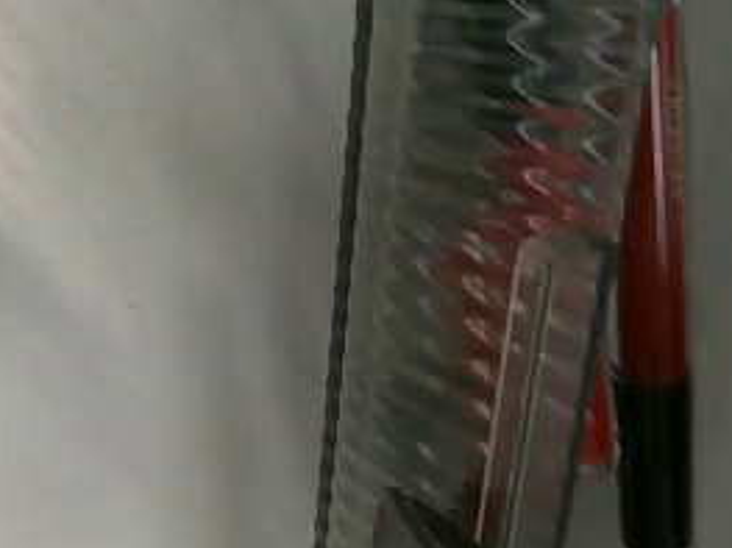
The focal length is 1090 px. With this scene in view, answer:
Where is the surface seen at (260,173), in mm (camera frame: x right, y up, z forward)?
(-21, 20, 219)

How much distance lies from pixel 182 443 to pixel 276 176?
0.059m

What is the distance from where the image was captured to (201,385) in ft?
0.735

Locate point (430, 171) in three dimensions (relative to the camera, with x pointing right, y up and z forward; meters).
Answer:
(0.008, 0.013, 0.144)

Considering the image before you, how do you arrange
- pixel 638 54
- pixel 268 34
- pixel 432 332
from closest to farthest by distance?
pixel 638 54 → pixel 432 332 → pixel 268 34

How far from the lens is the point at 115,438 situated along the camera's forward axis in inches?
8.48

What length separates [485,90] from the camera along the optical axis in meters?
0.137

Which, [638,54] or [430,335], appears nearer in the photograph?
[638,54]

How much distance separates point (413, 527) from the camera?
12.8 centimetres

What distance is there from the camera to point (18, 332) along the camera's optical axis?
0.197 metres

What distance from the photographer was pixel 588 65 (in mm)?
127

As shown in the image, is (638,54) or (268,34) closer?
(638,54)

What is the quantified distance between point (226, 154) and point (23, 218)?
0.042 m

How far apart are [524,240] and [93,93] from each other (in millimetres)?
95

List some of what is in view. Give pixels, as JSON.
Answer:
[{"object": "dark-red pencil", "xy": [655, 265]}]

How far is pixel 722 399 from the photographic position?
6.45 inches

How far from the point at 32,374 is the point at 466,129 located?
0.104 meters

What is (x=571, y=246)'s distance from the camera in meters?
0.129
